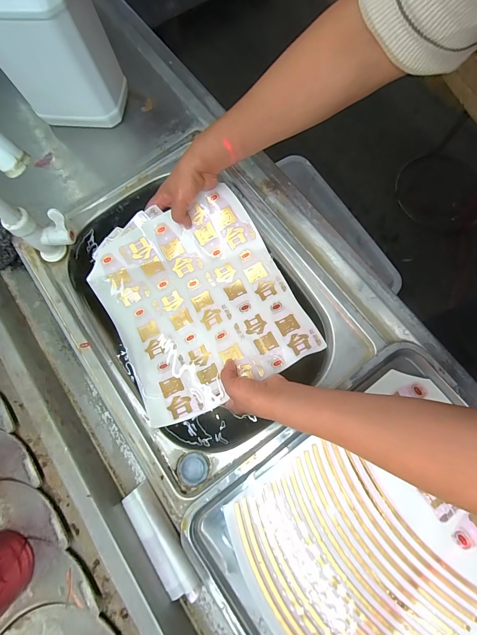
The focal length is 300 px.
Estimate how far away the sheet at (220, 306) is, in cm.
45.0
